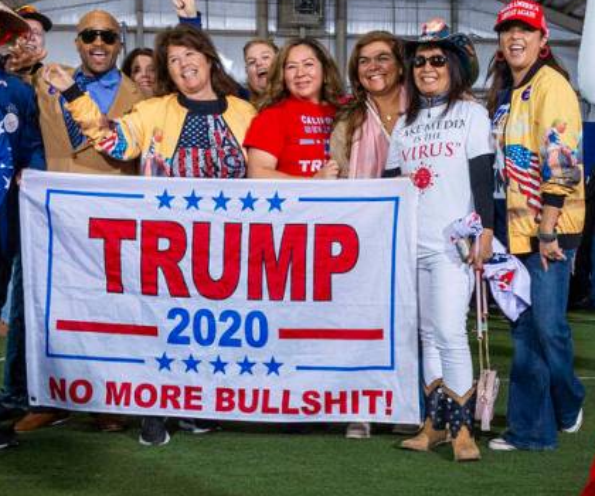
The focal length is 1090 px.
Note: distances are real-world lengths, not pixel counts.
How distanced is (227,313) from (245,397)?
38 cm

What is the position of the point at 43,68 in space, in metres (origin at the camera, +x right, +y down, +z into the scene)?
(-1.19, -0.84, 5.09)

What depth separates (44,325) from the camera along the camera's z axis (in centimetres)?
491

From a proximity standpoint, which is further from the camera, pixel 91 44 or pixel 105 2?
pixel 105 2

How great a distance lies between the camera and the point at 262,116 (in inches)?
195

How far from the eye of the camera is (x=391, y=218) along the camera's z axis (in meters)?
4.67

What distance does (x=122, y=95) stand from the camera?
537 cm

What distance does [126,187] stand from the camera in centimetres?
480

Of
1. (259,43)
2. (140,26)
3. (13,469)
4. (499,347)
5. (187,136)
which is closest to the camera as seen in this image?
(13,469)

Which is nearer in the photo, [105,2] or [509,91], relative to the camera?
[509,91]

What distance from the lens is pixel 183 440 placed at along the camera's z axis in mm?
4771

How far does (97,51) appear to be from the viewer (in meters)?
5.28

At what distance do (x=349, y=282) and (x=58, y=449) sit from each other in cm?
143

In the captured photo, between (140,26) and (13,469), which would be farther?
(140,26)

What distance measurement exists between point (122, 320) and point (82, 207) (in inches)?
21.2

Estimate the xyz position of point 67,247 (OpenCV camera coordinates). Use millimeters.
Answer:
(-1042, -3, 4889)

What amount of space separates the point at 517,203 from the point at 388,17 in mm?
23505

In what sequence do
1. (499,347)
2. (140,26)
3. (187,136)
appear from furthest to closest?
(140,26) > (499,347) > (187,136)

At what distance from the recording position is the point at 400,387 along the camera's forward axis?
15.5ft

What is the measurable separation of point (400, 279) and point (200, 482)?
1.33 metres

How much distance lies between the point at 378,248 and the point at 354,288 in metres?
0.20

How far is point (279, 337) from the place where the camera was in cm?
475

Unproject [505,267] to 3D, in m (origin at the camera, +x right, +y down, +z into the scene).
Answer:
(0.86, 0.08, 4.52)
